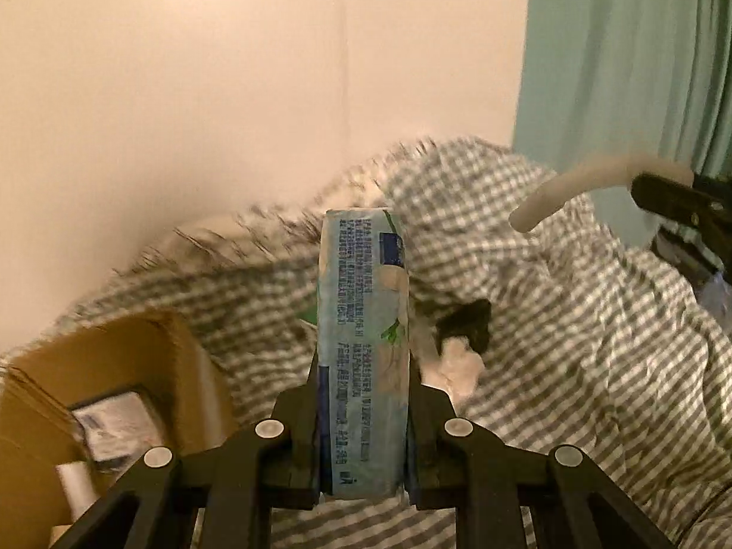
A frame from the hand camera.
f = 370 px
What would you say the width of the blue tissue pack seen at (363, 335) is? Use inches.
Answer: 0.9in
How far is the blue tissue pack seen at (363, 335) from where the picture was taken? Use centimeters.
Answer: 9.2cm
